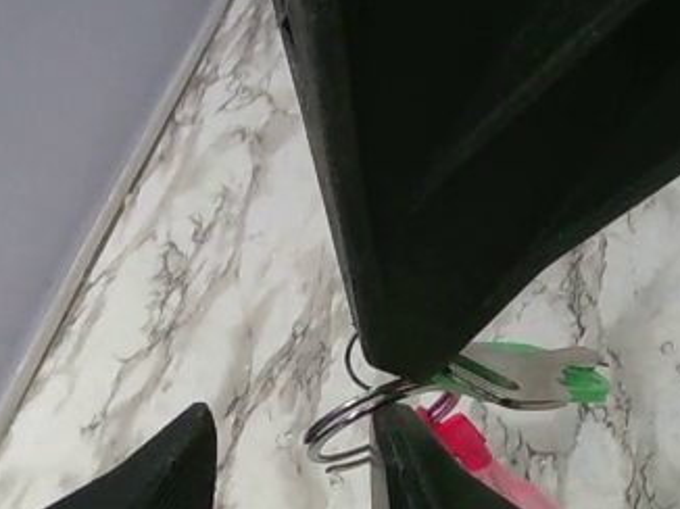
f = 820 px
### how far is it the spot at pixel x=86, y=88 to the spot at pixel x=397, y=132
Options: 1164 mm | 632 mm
632 mm

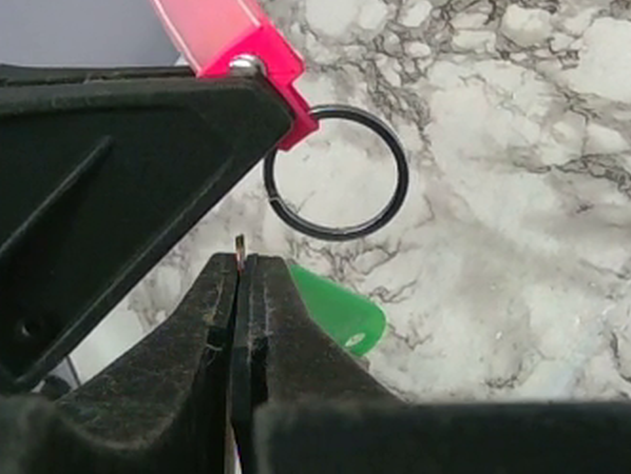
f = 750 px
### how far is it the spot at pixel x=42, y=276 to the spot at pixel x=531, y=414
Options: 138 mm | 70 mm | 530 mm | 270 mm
138 mm

